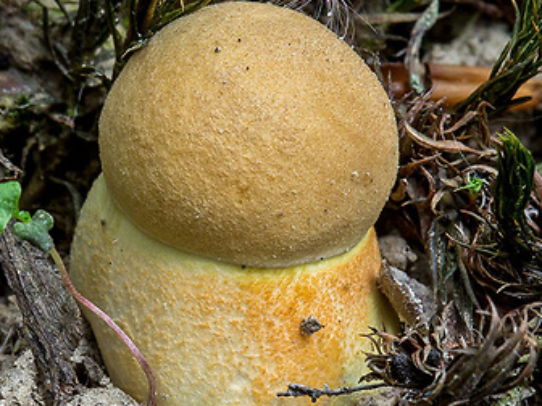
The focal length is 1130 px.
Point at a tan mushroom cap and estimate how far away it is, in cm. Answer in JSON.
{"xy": [249, 137], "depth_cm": 11.0}
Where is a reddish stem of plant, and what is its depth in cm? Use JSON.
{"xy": [113, 327], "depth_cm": 12.0}
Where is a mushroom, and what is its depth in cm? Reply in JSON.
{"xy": [241, 234], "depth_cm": 11.3}
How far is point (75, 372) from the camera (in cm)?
12.4
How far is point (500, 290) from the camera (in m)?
0.12
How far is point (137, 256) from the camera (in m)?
0.12
